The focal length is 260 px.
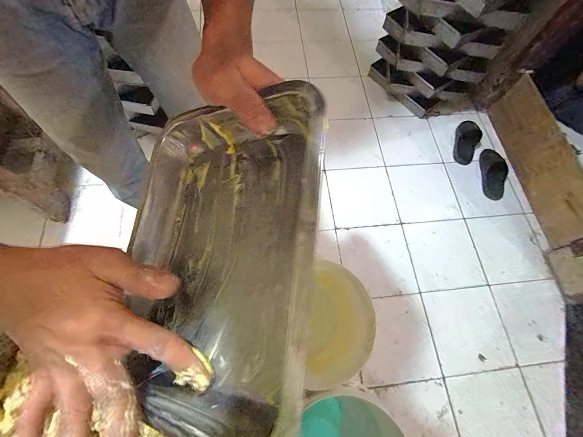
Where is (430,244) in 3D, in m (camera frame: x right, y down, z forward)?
(0.596, 0.113, 1.126)

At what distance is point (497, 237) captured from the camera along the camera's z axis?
111.6cm

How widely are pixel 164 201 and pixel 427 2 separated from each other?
1.410 m

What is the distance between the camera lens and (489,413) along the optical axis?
34.63 inches

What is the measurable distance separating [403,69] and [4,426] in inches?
69.15

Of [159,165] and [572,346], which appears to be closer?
[159,165]

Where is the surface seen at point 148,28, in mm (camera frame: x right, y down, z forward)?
(-260, -345, 476)

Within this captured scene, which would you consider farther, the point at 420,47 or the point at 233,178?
the point at 420,47

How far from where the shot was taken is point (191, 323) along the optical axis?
23.3cm

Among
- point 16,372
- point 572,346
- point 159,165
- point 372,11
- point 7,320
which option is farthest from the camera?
point 372,11

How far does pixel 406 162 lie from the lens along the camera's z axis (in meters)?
1.306

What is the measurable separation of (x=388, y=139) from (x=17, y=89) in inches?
53.96

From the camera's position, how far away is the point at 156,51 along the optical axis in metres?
0.513

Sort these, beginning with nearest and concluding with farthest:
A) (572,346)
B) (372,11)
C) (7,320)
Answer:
1. (7,320)
2. (572,346)
3. (372,11)

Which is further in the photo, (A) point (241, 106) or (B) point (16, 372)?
(B) point (16, 372)

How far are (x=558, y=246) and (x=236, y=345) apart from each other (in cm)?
137.3

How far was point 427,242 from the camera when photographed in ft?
3.705

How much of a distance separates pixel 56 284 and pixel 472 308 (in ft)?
4.129

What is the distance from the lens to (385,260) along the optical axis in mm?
1105

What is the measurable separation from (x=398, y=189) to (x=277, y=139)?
1.113 metres

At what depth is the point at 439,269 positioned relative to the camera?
1.078 metres

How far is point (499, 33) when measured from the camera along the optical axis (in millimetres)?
1180

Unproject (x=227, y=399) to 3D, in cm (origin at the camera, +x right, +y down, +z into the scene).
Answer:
(-4.7, 13.3, 19.2)
